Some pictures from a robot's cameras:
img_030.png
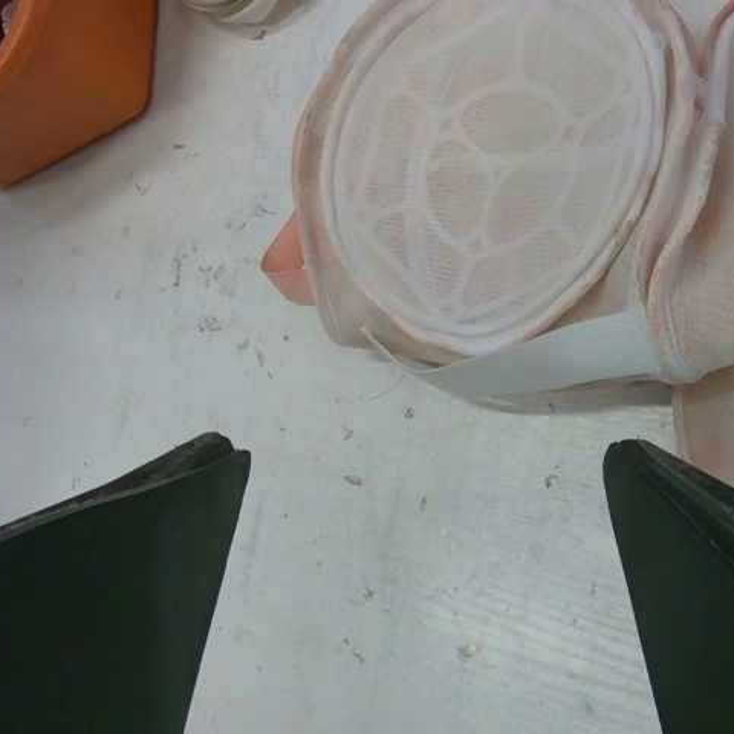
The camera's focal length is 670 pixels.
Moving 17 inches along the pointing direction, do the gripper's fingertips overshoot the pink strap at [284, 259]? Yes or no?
yes
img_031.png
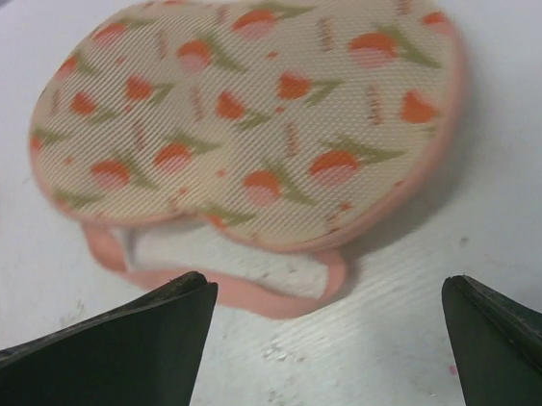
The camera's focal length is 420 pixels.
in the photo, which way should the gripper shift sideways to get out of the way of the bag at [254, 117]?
right
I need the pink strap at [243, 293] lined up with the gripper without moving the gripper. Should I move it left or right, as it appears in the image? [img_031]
right
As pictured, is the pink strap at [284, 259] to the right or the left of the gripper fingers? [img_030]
left
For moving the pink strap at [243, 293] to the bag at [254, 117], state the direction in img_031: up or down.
up
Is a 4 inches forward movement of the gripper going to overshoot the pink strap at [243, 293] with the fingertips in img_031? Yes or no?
yes
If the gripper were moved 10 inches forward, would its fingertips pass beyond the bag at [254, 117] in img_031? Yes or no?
yes
